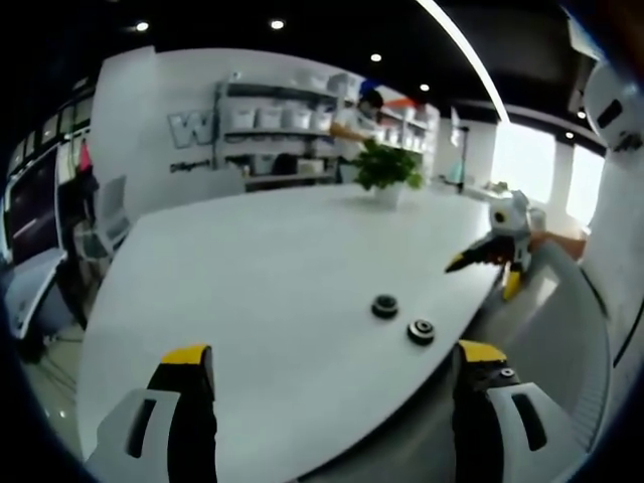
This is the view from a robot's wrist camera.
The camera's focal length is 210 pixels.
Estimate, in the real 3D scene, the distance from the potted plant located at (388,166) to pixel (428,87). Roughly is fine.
About 425 centimeters.

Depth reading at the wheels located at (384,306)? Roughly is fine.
32 centimeters or so.

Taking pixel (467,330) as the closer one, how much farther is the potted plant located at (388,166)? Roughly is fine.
Around 57 centimeters, I think.

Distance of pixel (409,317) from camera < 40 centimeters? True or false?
true

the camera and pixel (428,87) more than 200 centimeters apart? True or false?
true

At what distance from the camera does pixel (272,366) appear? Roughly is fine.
Looks like 23 centimeters.

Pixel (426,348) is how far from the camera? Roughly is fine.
Depth: 26 centimeters.

